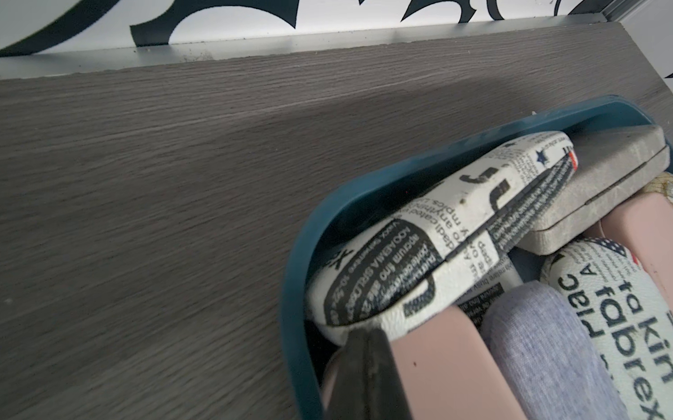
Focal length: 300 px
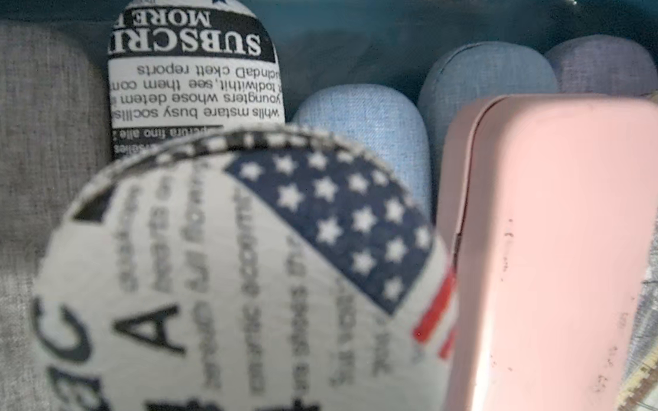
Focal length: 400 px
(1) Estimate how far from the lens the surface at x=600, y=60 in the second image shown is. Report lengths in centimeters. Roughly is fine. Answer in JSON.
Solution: {"answer_cm": 20}
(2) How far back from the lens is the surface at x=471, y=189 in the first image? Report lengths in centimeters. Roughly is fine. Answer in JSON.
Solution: {"answer_cm": 12}
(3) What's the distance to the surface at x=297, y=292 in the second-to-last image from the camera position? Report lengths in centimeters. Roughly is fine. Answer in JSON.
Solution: {"answer_cm": 11}
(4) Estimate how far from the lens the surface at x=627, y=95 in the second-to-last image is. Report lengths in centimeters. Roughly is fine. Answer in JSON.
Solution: {"answer_cm": 40}
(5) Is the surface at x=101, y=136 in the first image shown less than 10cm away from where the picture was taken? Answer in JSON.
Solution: {"answer": false}
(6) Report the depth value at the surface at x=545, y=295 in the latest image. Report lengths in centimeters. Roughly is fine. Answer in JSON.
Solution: {"answer_cm": 14}
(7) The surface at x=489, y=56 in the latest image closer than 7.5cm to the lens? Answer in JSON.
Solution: {"answer": false}
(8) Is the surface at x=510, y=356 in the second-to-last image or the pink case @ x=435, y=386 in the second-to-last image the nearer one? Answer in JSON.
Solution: {"answer": "pink case @ x=435, y=386 in the second-to-last image"}
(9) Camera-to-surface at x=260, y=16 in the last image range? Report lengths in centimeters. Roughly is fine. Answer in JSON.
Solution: {"answer_cm": 16}
